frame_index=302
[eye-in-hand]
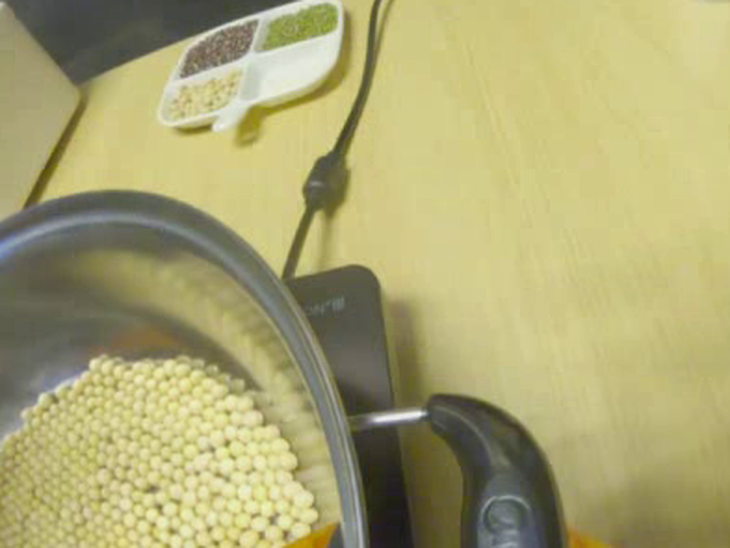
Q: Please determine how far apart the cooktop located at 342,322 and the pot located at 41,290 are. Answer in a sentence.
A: The direct distance between the cooktop located at 342,322 and the pot located at 41,290 works out to 134 mm.
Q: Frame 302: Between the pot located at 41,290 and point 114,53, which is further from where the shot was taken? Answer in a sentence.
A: Of point 114,53 and the pot located at 41,290, the more remote from the camera is point 114,53.
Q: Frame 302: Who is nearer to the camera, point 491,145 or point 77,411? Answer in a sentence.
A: Out of point 491,145 and point 77,411, closest to the camera is point 77,411.
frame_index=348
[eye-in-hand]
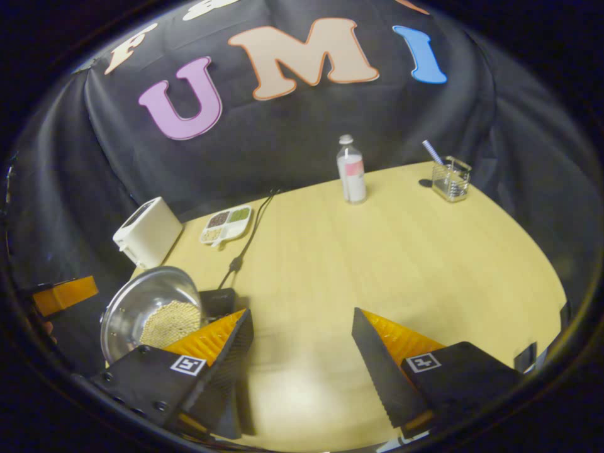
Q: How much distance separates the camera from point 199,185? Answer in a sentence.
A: Point 199,185 has a depth from the camera of 660 mm.
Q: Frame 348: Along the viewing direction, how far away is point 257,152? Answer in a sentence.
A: The distance between the camera and point 257,152 comes out to 594 mm.
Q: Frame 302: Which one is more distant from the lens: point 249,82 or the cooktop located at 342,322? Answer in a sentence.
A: Of the two, point 249,82 and the cooktop located at 342,322, the farther is point 249,82.
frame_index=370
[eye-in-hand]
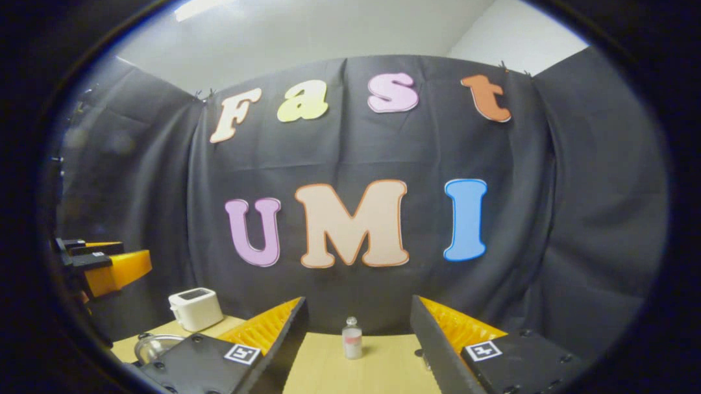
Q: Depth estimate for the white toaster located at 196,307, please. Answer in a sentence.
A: The range from the camera to the white toaster located at 196,307 is 545 mm.
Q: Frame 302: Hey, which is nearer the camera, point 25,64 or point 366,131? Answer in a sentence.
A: Comparing how far point 25,64 and point 366,131 are from the camera, the nearer is point 366,131.
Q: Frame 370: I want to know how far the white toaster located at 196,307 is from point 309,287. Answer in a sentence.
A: The straight-line distance between the white toaster located at 196,307 and point 309,287 is 505 mm.
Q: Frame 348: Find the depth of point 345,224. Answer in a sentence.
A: Looking through the camera, point 345,224 is about 473 mm away.
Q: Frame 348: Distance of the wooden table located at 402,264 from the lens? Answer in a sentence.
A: The distance from the camera to the wooden table located at 402,264 is 338 mm.
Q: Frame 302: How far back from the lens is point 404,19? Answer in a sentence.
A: Point 404,19 sits 477 mm from the camera.
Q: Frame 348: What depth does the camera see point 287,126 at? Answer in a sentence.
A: Looking through the camera, point 287,126 is about 534 mm away.
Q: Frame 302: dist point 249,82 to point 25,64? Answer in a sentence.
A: In the real scene, point 249,82 and point 25,64 are separated by 250 mm, point to point.
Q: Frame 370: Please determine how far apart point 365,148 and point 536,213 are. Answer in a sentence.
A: Point 365,148 and point 536,213 are 695 mm apart.
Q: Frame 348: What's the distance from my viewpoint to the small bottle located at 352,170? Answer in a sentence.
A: The range from the camera to the small bottle located at 352,170 is 464 mm.
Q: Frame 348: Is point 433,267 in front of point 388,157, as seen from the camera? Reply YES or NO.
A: YES
